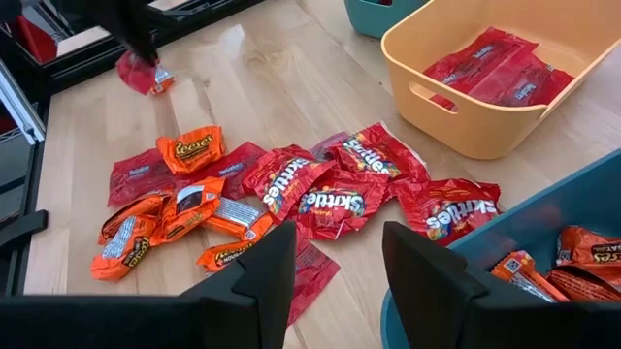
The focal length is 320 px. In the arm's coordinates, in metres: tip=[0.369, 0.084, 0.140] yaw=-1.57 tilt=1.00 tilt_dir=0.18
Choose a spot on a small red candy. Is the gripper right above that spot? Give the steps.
Small red candy: at (146, 75)
Where the gripper would land: (382, 316)
Gap right in the image: about -0.195 m
Gap up in the image: about 0.213 m
Image right, in the arm's axes = (cos(yaw), sin(yaw)) = (cos(-1.57), sin(-1.57)) = (0.001, -1.000)
Image up, in the arm's axes = (-sin(yaw), cos(yaw)) = (1.000, 0.001)
Move = gap right * image right + gap up * image up = -0.195 * (0.001, -1.000) + 0.213 * (1.000, 0.001) = (0.213, 0.195) m
Target = tip + move = (0.369, 0.084) + (0.213, 0.195) = (0.582, 0.279) m
Distance to move = sqrt(0.213^2 + 0.195^2) = 0.289 m
Lined up (within 0.02 m)? 0.289 >= 0.02, so no
